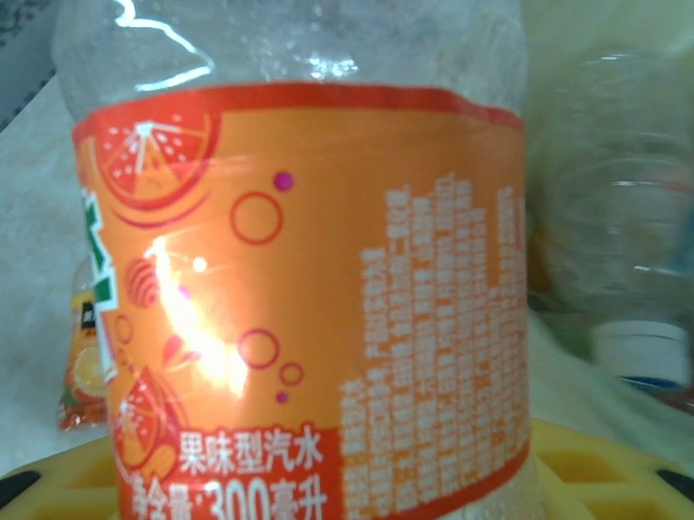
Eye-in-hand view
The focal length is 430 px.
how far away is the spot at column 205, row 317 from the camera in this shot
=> Its depth is about 4.7 centimetres.
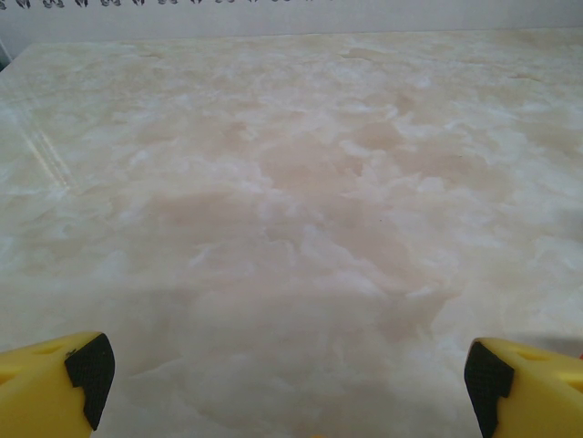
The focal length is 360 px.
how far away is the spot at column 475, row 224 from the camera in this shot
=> Its depth is about 21.2 centimetres.
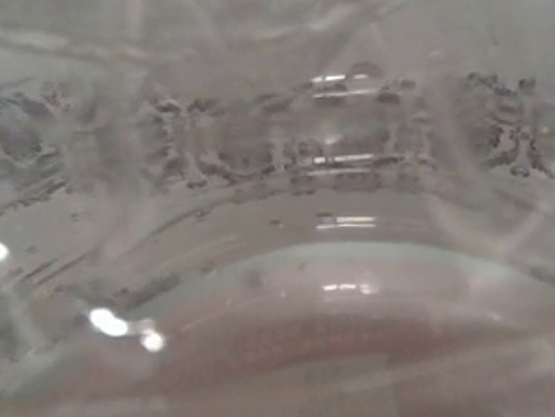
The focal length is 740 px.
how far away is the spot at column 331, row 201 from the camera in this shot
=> Its depth is about 40.1 centimetres.
